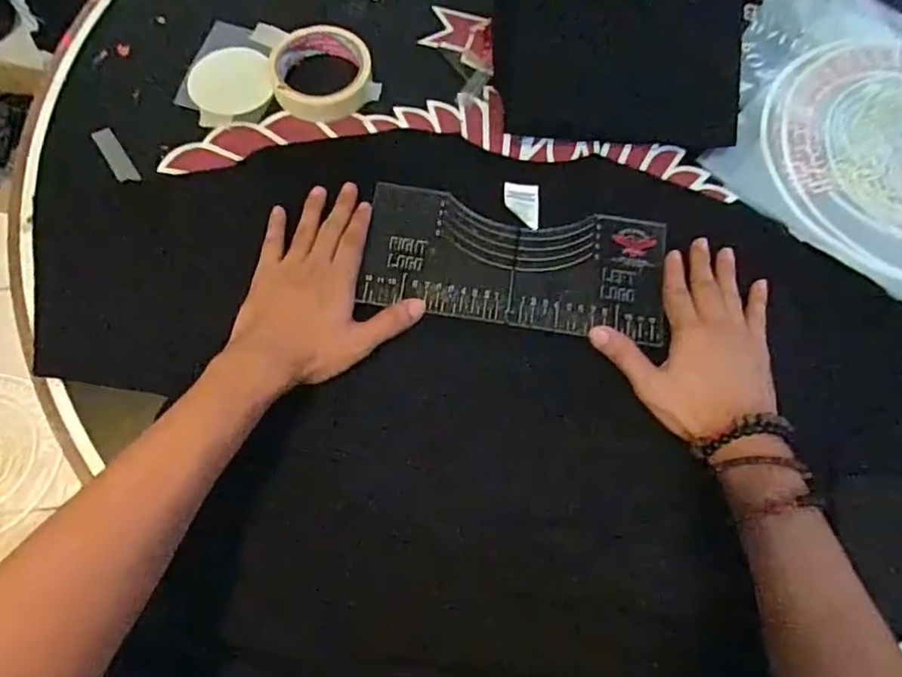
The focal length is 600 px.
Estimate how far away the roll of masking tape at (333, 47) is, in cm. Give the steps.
Edge pixels: (269, 73), (371, 73)
True span ≈ 9.7 cm
Span in pixels = 371 − 269 = 102 px
Depth = focal length × true span / span in pixels = 600 × 9.7 / 102 = 57.1 cm
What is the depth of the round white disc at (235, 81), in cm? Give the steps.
Edge pixels: (187, 87), (272, 87)
True span ≈ 8.1 cm
Span in pixels = 272 − 187 = 85 px
Depth = focal length × true span / span in pixels = 600 × 8.1 / 85 = 57.2 cm
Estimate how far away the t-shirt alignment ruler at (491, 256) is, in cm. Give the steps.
Edge pixels: (367, 240), (661, 286)
True span ≈ 25.9 cm
Span in pixels = √((661 − 367)² + (286 − 240)²) = 298 px
Depth = focal length × true span / span in pixels = 600 × 25.9 / 298 = 52.1 cm
